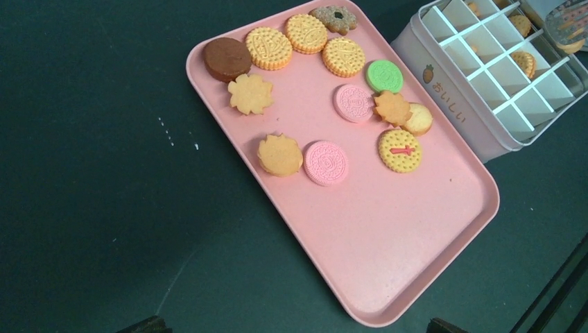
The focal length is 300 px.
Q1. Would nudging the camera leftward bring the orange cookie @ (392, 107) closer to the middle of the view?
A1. no

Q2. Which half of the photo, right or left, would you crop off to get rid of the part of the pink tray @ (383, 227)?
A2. right

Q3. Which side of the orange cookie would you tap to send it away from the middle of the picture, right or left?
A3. left

